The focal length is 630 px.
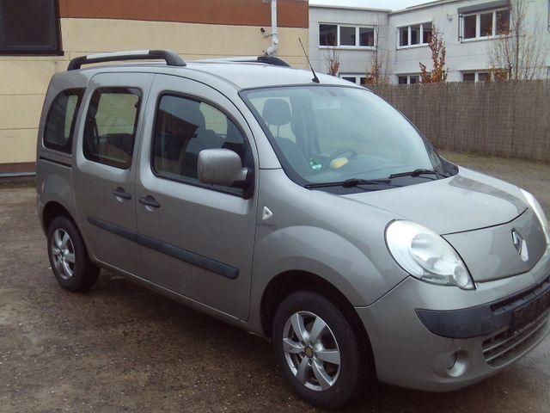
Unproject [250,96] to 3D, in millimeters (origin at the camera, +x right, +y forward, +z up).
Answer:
(-149, 3828, 668)

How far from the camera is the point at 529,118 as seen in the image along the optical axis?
1466 centimetres

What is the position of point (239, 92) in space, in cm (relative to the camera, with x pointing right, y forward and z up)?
(-22, 382, 69)

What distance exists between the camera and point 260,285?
3525 millimetres

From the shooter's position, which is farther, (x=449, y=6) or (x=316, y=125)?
(x=449, y=6)

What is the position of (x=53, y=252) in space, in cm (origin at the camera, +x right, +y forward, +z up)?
(-192, 546, -40)

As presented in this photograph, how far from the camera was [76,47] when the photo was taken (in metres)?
11.4

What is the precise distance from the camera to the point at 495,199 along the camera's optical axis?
358cm

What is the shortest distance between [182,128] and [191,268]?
912 millimetres

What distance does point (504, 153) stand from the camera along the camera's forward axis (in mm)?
15461

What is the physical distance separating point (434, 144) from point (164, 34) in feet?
29.7

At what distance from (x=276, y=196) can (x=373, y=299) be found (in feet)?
2.69

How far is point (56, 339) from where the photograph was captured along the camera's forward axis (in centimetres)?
438

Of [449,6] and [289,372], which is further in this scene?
[449,6]

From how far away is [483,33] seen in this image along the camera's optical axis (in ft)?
98.9

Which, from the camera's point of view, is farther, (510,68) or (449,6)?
(449,6)

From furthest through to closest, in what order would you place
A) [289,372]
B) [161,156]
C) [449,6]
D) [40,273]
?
[449,6] > [40,273] > [161,156] > [289,372]

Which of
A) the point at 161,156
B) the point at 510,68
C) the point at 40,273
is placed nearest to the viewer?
the point at 161,156

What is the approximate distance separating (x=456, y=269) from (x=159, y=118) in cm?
226

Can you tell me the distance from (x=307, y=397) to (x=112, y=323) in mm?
1893

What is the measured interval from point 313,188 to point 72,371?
1896mm

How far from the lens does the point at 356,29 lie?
35.2 meters

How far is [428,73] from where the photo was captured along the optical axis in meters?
30.8
